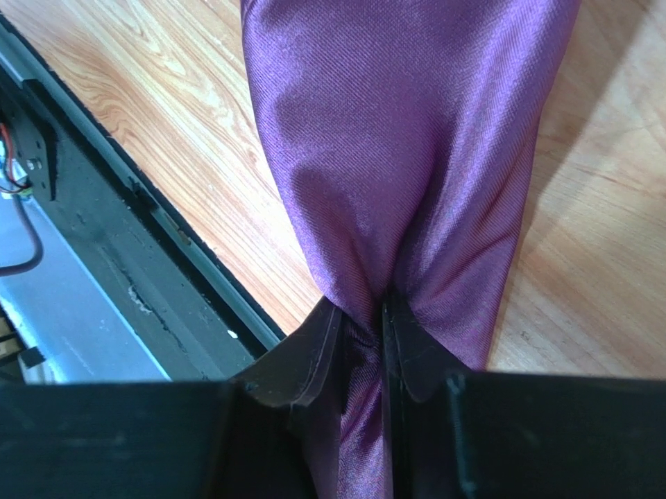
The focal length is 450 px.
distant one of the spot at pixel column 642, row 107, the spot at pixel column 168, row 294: the spot at pixel column 168, row 294
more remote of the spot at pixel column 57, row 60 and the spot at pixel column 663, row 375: the spot at pixel column 57, row 60
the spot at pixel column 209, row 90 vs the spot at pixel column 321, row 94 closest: the spot at pixel column 321, row 94
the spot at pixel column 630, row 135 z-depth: 98 millimeters
